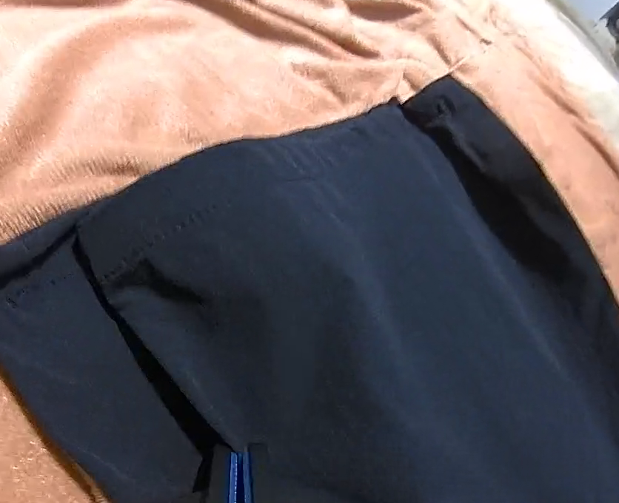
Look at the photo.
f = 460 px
- Distance from camera: which is greater, the soft orange blanket at (84, 47) or the dark navy cloth pants at (380, 328)?
- The soft orange blanket
- Which is more close to camera, pixel (477, 279) or pixel (568, 158)?
- Pixel (477, 279)
- Range to pixel (349, 188) (cm)? Don't use digits.
- Eighteen centimetres
- Is pixel (150, 271) at a shallower depth than pixel (350, 98)? Reply YES or NO.
- YES
- I'd like the distance from the camera to pixel (135, 385). Give it in cm. Don't use digits.
- Eleven centimetres
- Estimate depth: pixel (422, 325). Give it in cm. Don't use digits.
- Seventeen centimetres
- The soft orange blanket at (84, 47) to the dark navy cloth pants at (380, 328), how far (cm)? Don't use digits.
- Seventeen centimetres
